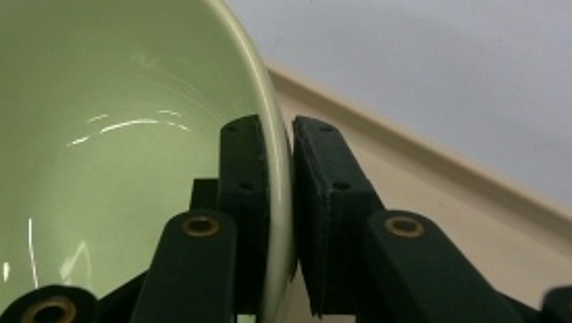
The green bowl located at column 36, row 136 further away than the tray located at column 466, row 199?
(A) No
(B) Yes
(A) No
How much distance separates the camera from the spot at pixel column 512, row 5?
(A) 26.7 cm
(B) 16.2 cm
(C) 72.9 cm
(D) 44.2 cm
(B) 16.2 cm
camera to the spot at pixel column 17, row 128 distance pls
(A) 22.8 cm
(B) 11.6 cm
(B) 11.6 cm
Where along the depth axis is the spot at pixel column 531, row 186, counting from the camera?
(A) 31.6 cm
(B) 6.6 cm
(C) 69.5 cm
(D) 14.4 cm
(D) 14.4 cm
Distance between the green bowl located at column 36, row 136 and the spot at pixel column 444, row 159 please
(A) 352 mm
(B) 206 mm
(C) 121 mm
(C) 121 mm
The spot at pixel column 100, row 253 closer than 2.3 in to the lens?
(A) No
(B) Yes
(A) No
